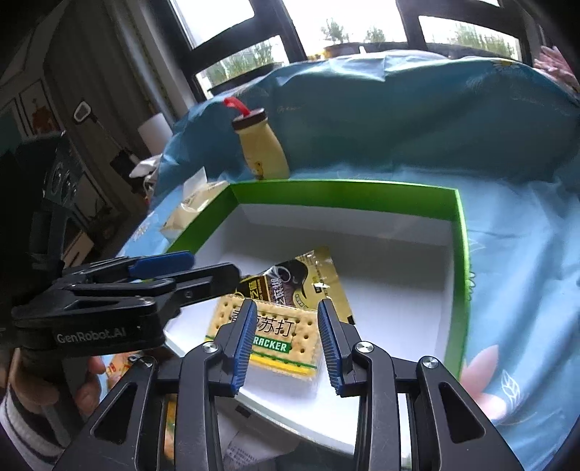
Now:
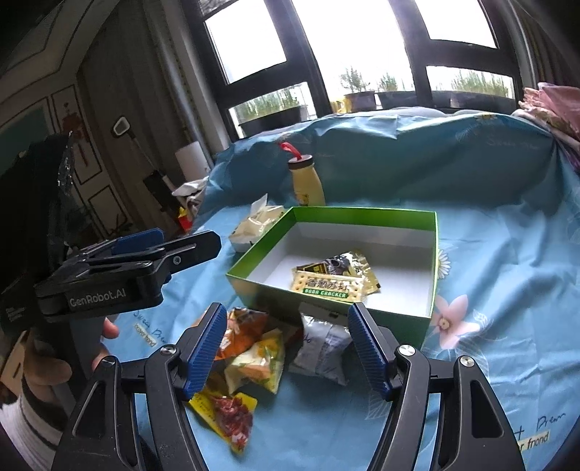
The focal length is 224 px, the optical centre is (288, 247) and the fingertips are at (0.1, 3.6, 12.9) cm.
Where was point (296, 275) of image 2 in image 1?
[219, 301]
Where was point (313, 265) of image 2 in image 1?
[249, 278]
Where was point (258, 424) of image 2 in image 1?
out of view
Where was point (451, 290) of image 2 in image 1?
[474, 329]
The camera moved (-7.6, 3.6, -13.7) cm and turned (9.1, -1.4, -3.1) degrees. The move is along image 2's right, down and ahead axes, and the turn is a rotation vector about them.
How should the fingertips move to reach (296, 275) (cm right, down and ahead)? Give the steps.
In image 1: (219, 301)
Lens distortion: small
Without the rotation = (219, 301) rotated by (-9.1, 1.4, 3.1) degrees = (218, 336)
Parallax in x = 218 - 296 = -78 px
Pixels from centre = 218 - 288 = -70 px
Depth = (focal length * move right - pixels from centre * move ahead) / parallax = (224 * (-7.6) - (-70) * (-13.7)) / (-78) = (-1702.4 - 959) / (-78) = -2661.4 / (-78) = 34.1 cm
Right of the camera = (x - centre x) * depth / focal length = (296 - 288) * 34.1 / 224 = 1.2 cm
Down from the camera = (y - centre y) * depth / focal length = (275 - 247) * 34.1 / 224 = 4.3 cm
Offset = (right, down, depth) - fingertips = (1.2, 4.3, 34.1) - (0.1, 3.6, 12.9) = (1.1, 0.7, 21.2) cm
Between the fingers? no
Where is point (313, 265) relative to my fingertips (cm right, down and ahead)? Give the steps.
In image 1: (249, 278)
Lens distortion: small
Without the rotation = (249, 278) rotated by (-9.1, 1.4, 3.1) degrees = (251, 313)
Parallax in x = 251 - 313 = -62 px
Pixels from centre = 251 - 288 = -37 px
Depth = (focal length * move right - pixels from centre * move ahead) / parallax = (224 * (-7.6) - (-37) * (-13.7)) / (-62) = (-1702.4 - 506.9) / (-62) = -2209.3 / (-62) = 35.6 cm
Right of the camera = (x - centre x) * depth / focal length = (313 - 288) * 35.6 / 224 = 4.0 cm
Down from the camera = (y - centre y) * depth / focal length = (265 - 247) * 35.6 / 224 = 2.9 cm
Offset = (right, down, depth) - fingertips = (4.0, 2.9, 35.6) - (0.1, 3.6, 12.9) = (3.9, -0.7, 22.7) cm
Between the fingers? no
